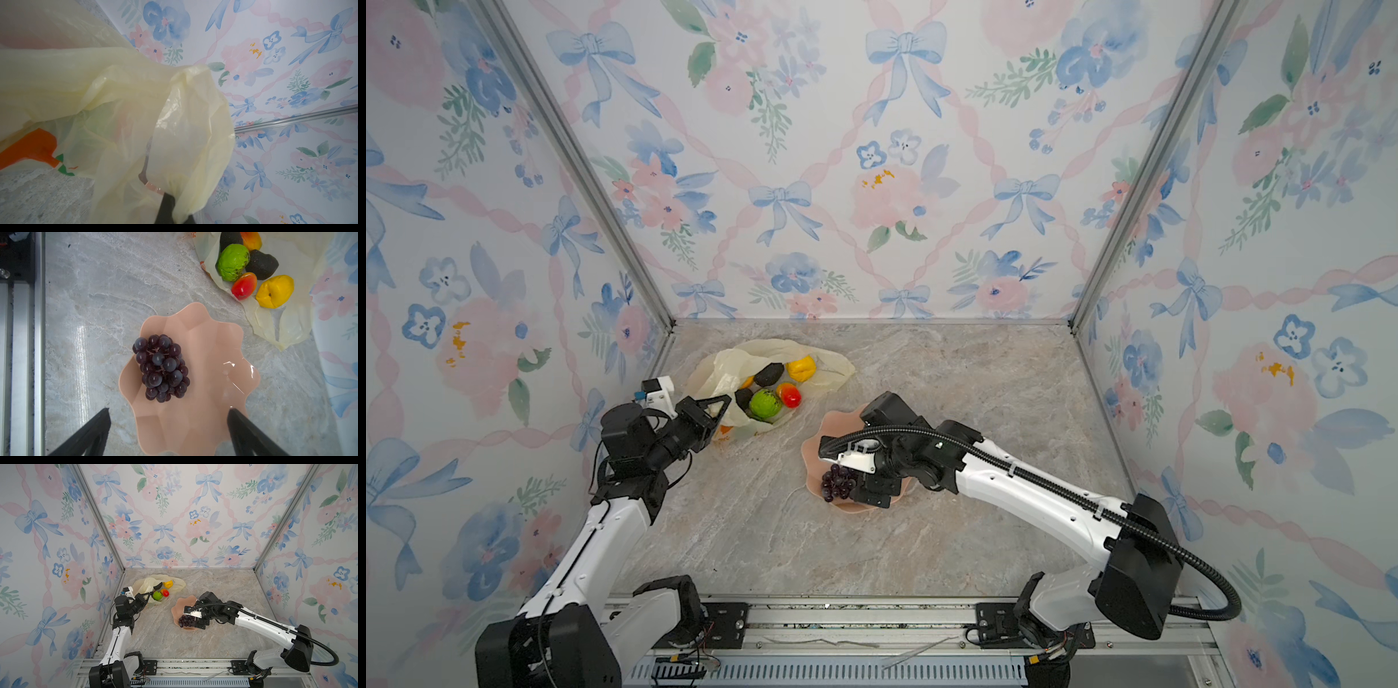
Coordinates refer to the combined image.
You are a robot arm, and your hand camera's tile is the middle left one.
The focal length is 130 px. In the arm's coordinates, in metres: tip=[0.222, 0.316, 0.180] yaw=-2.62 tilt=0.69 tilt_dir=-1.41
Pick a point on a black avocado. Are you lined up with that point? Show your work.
Black avocado: pixel (261, 266)
Going straight down, the gripper lands at: (153, 391)
Gap right in the picture: about 0.278 m
Gap up in the picture: about 0.280 m
Picture right, in the arm's axes = (cos(yaw), sin(yaw)) = (cos(-2.62), sin(-2.62)) = (-0.867, -0.498)
Picture up, in the arm's axes = (-sin(yaw), cos(yaw)) = (0.498, -0.867)
Move = gap right * picture right + gap up * picture up = 0.278 * (-0.867, -0.498) + 0.280 * (0.498, -0.867) = (-0.102, -0.381) m
Goal = tip + move = (0.222, 0.316) + (-0.102, -0.381) = (0.120, -0.065) m
Distance to move = sqrt((-0.102)^2 + (-0.381)^2) = 0.394 m
Lined up (within 0.02 m)? 0.394 >= 0.02, so no
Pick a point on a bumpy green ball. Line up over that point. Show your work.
Bumpy green ball: pixel (232, 262)
Going straight down, the gripper lands at: (153, 391)
Gap right in the picture: about 0.176 m
Gap up in the picture: about 0.256 m
Picture right, in the arm's axes = (cos(yaw), sin(yaw)) = (cos(-2.62), sin(-2.62)) = (-0.867, -0.498)
Picture up, in the arm's axes = (-sin(yaw), cos(yaw)) = (0.498, -0.867)
Move = gap right * picture right + gap up * picture up = 0.176 * (-0.867, -0.498) + 0.256 * (0.498, -0.867) = (-0.025, -0.310) m
Goal = tip + move = (0.222, 0.316) + (-0.025, -0.310) = (0.197, 0.006) m
Distance to move = sqrt((-0.025)^2 + (-0.310)^2) = 0.311 m
Lined up before the move (within 0.02 m)? 0.311 >= 0.02, so no
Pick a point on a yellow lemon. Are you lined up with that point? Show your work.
Yellow lemon: pixel (275, 291)
Going straight down, the gripper lands at: (153, 391)
Gap right in the picture: about 0.298 m
Gap up in the picture: about 0.210 m
Picture right, in the arm's axes = (cos(yaw), sin(yaw)) = (cos(-2.62), sin(-2.62)) = (-0.867, -0.498)
Picture up, in the arm's axes = (-sin(yaw), cos(yaw)) = (0.498, -0.867)
Move = gap right * picture right + gap up * picture up = 0.298 * (-0.867, -0.498) + 0.210 * (0.498, -0.867) = (-0.154, -0.330) m
Goal = tip + move = (0.222, 0.316) + (-0.154, -0.330) = (0.068, -0.014) m
Distance to move = sqrt((-0.154)^2 + (-0.330)^2) = 0.364 m
Lined up (within 0.02 m)? 0.364 >= 0.02, so no
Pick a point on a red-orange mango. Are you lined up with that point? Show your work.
Red-orange mango: pixel (244, 285)
Going straight down, the gripper lands at: (153, 391)
Gap right in the picture: about 0.215 m
Gap up in the picture: about 0.216 m
Picture right, in the arm's axes = (cos(yaw), sin(yaw)) = (cos(-2.62), sin(-2.62)) = (-0.867, -0.498)
Picture up, in the arm's axes = (-sin(yaw), cos(yaw)) = (0.498, -0.867)
Move = gap right * picture right + gap up * picture up = 0.215 * (-0.867, -0.498) + 0.216 * (0.498, -0.867) = (-0.079, -0.294) m
Goal = tip + move = (0.222, 0.316) + (-0.079, -0.294) = (0.143, 0.022) m
Distance to move = sqrt((-0.079)^2 + (-0.294)^2) = 0.304 m
Lined up (within 0.02 m)? 0.304 >= 0.02, so no
